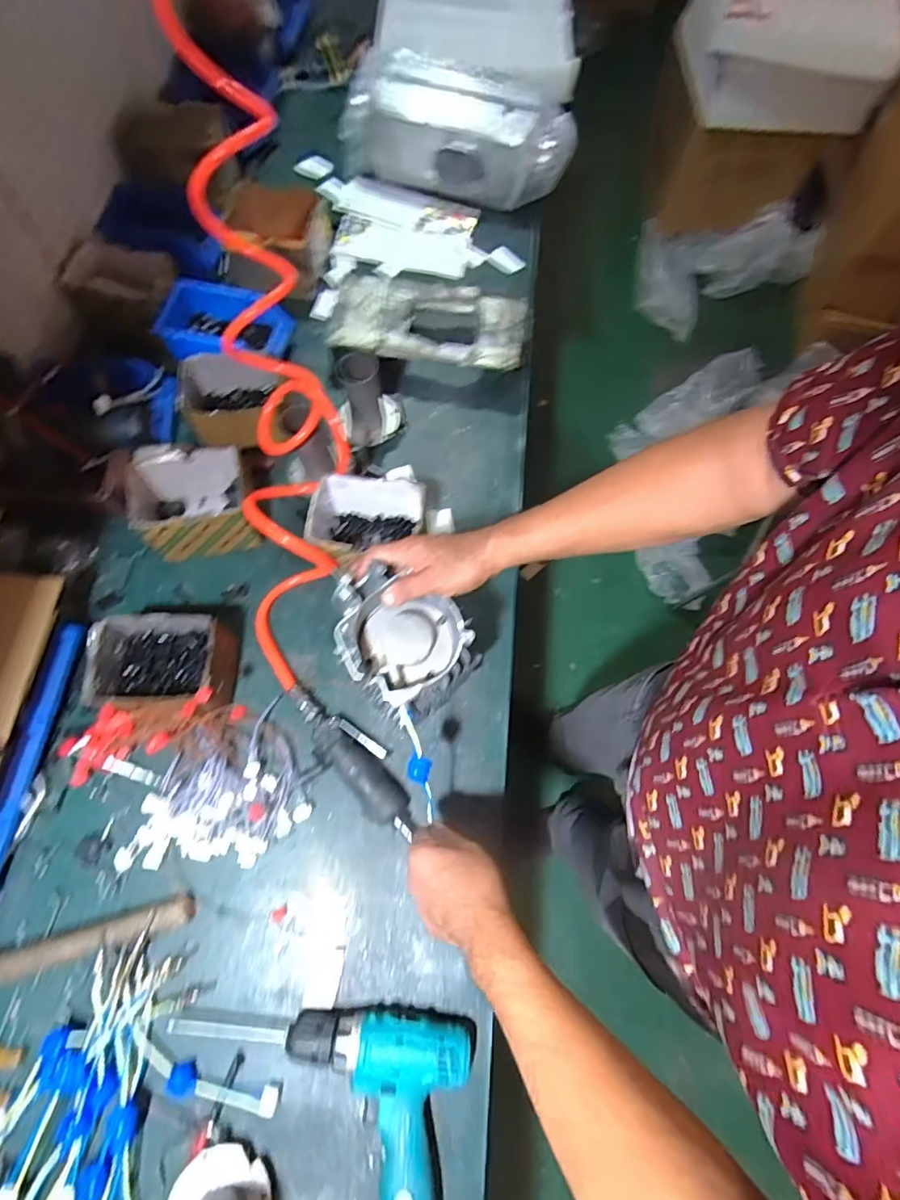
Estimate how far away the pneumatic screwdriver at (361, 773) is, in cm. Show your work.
Opposite edges: (293, 689), (415, 833)
Real span parallel to the image plane ≈ 23.4 cm
Span in the image = sqrt((415 - 293)^2 + (833 - 689)^2) = 189 px
Focal length ≈ 530 px
Distance from the camera = focal length * real span / span in the image = 530 * 23.4 / 189 = 65.6 cm
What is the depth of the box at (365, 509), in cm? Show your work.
Opposite edges: (306, 513), (425, 519)
Real span parallel to the image plane ≈ 16.7 cm
Span in the image = sqrt((425 - 306)^2 + (519 - 513)^2) = 119 px
Distance from the camera = focal length * real span / span in the image = 530 * 16.7 / 119 = 74.4 cm
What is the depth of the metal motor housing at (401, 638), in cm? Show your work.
Opposite edges: (341, 577), (454, 691)
Real span parallel to the image plane ≈ 16.3 cm
Span in the image = sqrt((454 - 341)^2 + (691 - 577)^2) = 161 px
Distance from the camera = focal length * real span / span in the image = 530 * 16.3 / 161 = 53.7 cm
